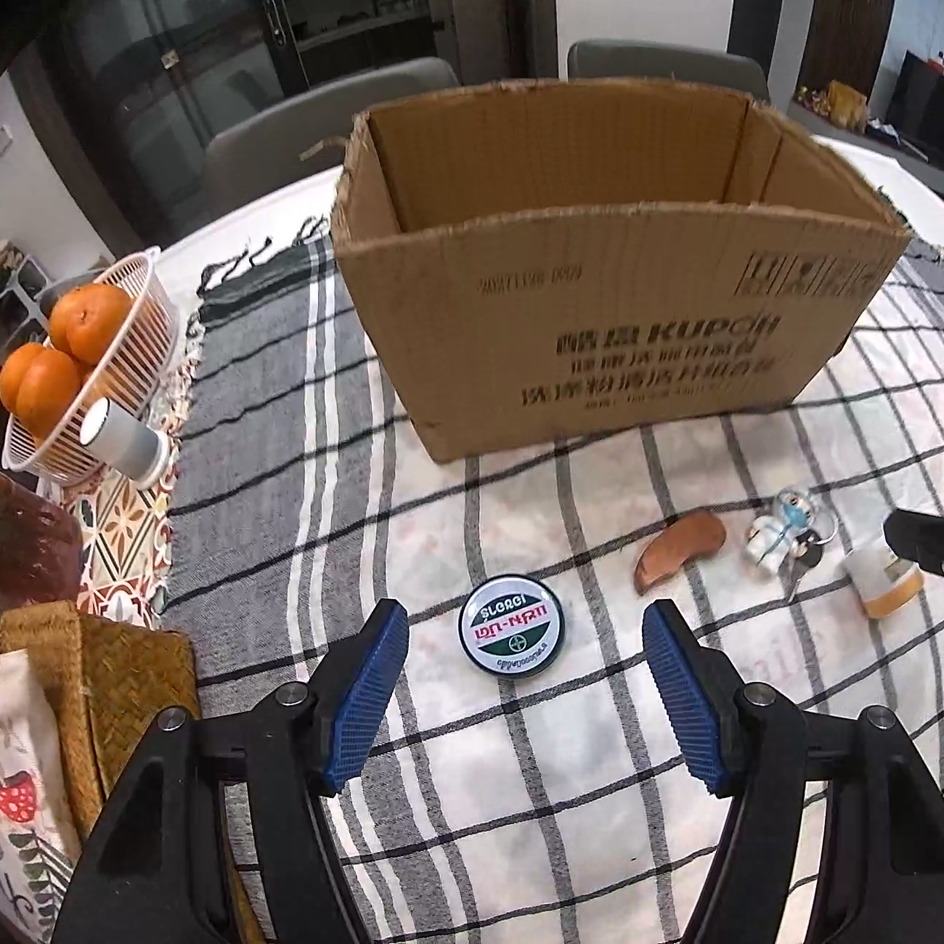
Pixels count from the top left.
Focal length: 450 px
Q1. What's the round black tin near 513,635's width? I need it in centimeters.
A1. Looks like 5 cm.

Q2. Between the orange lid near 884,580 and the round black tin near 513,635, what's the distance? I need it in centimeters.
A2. Approximately 19 cm.

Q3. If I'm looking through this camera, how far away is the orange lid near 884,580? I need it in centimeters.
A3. 17 cm.

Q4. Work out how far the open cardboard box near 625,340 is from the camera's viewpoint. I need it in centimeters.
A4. Roughly 17 cm.

